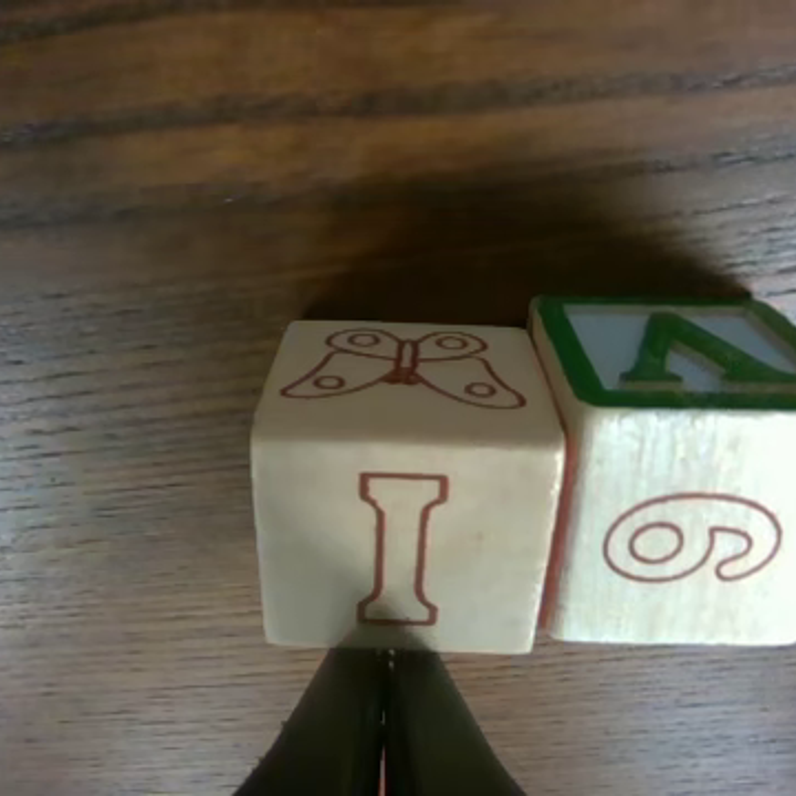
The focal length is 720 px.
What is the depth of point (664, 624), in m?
0.078
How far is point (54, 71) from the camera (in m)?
0.082
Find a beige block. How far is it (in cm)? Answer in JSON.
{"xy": [407, 520], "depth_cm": 7.2}
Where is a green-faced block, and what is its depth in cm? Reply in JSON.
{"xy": [708, 474], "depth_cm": 6.8}
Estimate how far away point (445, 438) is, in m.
0.068
